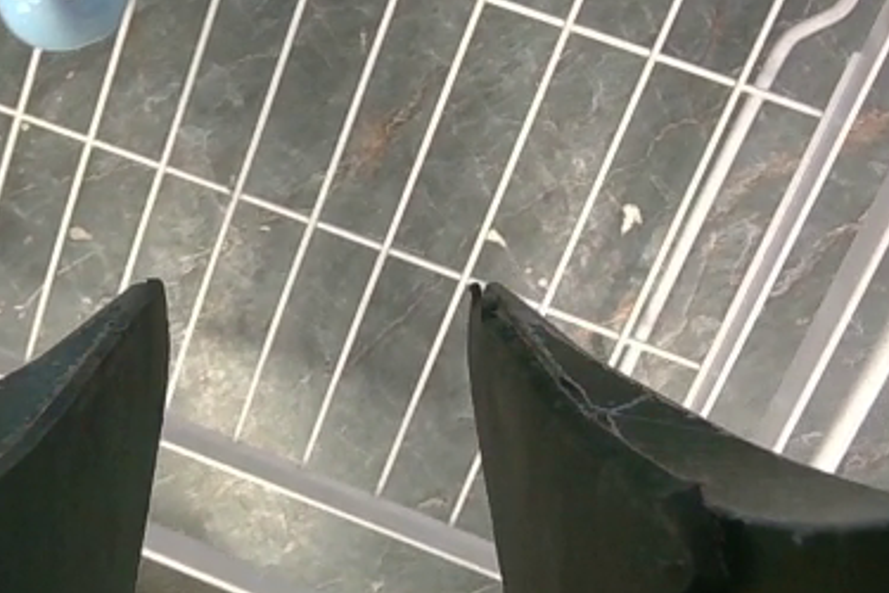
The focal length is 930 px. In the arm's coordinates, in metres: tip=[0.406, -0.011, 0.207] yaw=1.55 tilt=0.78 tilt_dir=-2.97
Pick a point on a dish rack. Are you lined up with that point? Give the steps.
Dish rack: at (266, 238)
Where the gripper would land if it went straight down: (414, 190)
Gap right in the image: about -0.056 m
Gap up in the image: about -0.019 m
Image right, in the arm's axes = (cos(yaw), sin(yaw)) = (cos(1.55), sin(1.55)) = (0.021, 1.000)
Image up, in the arm's axes = (-sin(yaw), cos(yaw)) = (-1.000, 0.021)
Move = gap right * image right + gap up * image up = -0.056 * (0.021, 1.000) + (-0.019) * (-1.000, 0.021) = (0.018, -0.056) m
New position = tip + move = (0.406, -0.011) + (0.018, -0.056) = (0.424, -0.067) m
Length of the move = sqrt(0.018^2 + (-0.056)^2) = 0.059 m
Lined up (within 0.02 m)? 0.059 >= 0.02, so no
